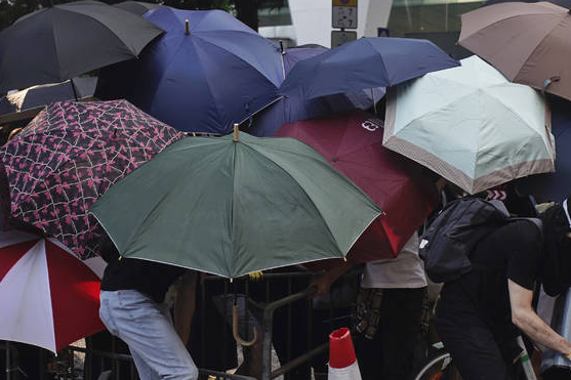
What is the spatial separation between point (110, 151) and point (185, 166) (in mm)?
770

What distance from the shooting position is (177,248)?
4693 mm

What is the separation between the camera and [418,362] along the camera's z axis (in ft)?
21.6

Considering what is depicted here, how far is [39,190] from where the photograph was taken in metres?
5.54

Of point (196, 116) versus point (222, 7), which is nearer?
point (196, 116)

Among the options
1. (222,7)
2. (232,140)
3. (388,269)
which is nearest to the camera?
(232,140)

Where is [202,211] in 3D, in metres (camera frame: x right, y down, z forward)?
(-0.37, 0.10, 4.80)

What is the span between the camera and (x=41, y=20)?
719 cm

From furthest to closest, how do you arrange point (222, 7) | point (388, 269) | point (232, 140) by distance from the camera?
1. point (222, 7)
2. point (388, 269)
3. point (232, 140)

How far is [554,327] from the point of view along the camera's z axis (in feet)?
17.2

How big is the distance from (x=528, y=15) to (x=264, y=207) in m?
3.04

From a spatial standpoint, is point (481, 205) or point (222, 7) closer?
point (481, 205)

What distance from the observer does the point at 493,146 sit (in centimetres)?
596

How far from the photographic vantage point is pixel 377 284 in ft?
20.1

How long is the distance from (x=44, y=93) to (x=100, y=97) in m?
0.49

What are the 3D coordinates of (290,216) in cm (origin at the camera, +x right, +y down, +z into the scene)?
(2, 12, 485)

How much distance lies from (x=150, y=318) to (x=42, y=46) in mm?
2554

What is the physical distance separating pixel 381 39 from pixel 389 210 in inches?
52.3

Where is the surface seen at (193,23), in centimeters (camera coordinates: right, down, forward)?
(-65, -118, 758)

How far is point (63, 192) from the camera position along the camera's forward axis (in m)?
5.52

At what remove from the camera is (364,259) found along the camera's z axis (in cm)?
570

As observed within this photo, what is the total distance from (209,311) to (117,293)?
1604 millimetres

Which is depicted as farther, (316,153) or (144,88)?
(144,88)
